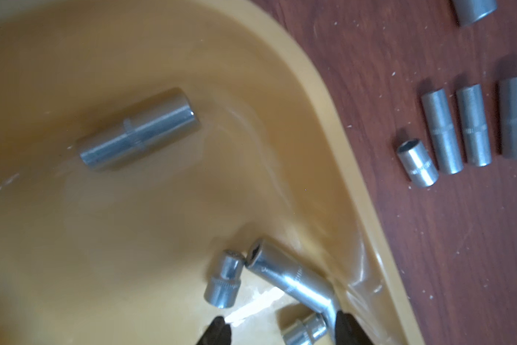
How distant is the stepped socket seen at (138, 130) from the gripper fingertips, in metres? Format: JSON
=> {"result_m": 0.10}
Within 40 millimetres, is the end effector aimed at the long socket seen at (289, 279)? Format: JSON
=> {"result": true}
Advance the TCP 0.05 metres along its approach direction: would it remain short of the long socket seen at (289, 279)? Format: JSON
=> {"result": false}
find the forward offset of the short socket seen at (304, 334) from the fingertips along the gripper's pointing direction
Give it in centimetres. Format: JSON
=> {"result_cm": 2}
